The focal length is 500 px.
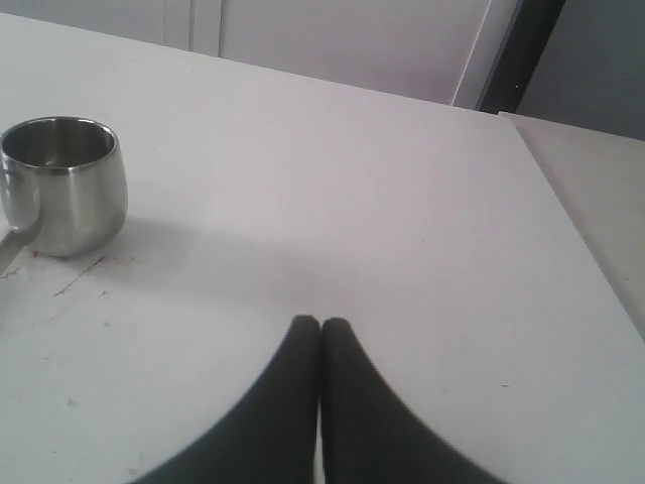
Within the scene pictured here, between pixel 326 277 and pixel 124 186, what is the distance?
0.17 meters

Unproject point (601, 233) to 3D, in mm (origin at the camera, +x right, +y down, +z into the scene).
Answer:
(292, 15, 523)

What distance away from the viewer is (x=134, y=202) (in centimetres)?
43.1

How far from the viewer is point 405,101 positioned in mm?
739

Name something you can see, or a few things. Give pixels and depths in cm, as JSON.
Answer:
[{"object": "cup", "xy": [66, 186], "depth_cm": 31.8}]

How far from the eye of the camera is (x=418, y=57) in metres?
0.81

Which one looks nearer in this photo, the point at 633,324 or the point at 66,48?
the point at 633,324

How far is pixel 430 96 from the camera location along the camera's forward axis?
2.760 ft

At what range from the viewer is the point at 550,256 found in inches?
18.47

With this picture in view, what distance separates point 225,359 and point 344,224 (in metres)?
0.18

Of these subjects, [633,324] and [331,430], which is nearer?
[331,430]

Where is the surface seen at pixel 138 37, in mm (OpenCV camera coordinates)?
(-301, -299, 826)

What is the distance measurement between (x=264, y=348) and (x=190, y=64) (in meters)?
0.52

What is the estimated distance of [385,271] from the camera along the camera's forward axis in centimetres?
41.3

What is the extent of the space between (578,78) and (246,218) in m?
0.68

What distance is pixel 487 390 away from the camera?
1.086 feet

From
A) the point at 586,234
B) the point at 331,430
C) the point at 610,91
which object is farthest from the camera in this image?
the point at 610,91

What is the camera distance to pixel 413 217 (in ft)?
1.60
